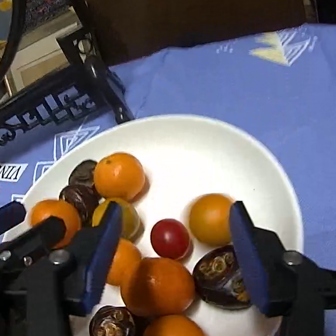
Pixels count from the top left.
Q1. For this image, is the camera closer to the plate at (261, 167) or not, when compared with the brown fruit at (220, 274)? True or false?
A1. False

Q2. Which one is more in the foreground, the spot at (208, 301) or the red tomato at (169, 238)?
A2. The spot at (208, 301)

Q3. Order the spot at (189, 333) and the spot at (324, 46) by distance to the camera: which is closest?
A3. The spot at (189, 333)

Q4. How far away does the spot at (322, 233) sit from the point where this was shot? A rough figure will do.
A4. Approximately 16 cm

Q5. Check whether the distance from the camera to the spot at (67, 311) exceeds 4.2 cm. True or false?
A5. True

Q6. Is the spot at (77, 149) more than 50 cm from where the picture was taken? True or false?
A6. False

Q7. Work out how far the spot at (67, 311) is from the red tomato at (169, 238). A rough figure will do.
A7. Approximately 11 cm

